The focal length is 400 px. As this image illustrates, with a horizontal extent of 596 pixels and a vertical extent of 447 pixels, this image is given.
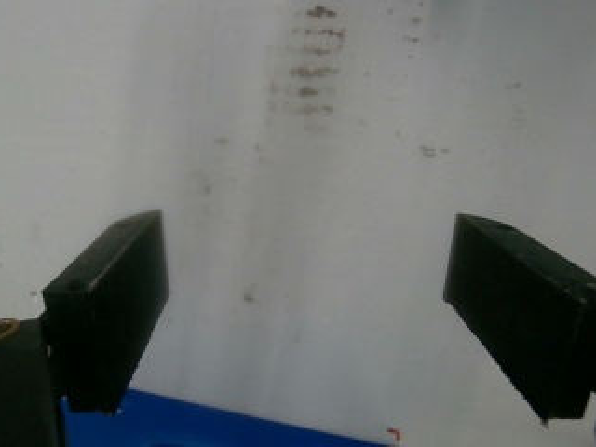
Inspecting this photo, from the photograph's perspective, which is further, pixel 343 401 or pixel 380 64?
pixel 343 401

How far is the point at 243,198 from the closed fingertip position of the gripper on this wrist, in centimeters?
14.6

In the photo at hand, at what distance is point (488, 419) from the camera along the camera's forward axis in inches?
10.62

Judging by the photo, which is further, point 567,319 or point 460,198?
point 460,198

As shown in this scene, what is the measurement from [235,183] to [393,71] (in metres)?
0.114

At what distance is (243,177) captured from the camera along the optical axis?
0.821 ft

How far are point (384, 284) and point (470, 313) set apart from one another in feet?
0.531

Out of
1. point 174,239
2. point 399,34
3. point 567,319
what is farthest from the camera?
point 174,239

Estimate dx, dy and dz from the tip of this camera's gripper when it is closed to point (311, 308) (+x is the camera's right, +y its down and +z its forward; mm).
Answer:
(7, 48, 149)

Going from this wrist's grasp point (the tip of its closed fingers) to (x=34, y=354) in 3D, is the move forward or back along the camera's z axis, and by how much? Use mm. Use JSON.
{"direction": "back", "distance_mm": 55}

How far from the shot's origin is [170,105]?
24.5 centimetres

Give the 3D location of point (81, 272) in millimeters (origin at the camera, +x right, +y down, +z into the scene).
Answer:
(-40, 9, 70)

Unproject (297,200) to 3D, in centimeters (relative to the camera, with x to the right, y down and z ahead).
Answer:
(-0.1, -1.5, 25.1)

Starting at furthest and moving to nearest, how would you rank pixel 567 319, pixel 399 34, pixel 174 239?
pixel 174 239 > pixel 399 34 > pixel 567 319

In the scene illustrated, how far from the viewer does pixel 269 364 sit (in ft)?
0.883

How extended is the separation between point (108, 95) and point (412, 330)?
24.3 cm

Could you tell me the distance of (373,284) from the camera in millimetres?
258

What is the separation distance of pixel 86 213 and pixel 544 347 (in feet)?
0.857

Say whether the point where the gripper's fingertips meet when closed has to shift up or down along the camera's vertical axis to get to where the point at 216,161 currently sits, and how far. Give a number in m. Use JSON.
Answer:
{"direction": "up", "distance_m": 0.046}

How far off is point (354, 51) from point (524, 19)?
0.304 feet

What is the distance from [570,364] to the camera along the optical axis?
0.071 meters

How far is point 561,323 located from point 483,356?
0.706 ft

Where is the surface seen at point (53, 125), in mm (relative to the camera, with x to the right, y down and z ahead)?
(-160, -64, 249)

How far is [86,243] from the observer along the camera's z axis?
0.855ft

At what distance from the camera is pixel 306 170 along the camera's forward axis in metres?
0.248

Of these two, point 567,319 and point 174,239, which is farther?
point 174,239

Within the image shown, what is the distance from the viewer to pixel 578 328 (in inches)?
2.71
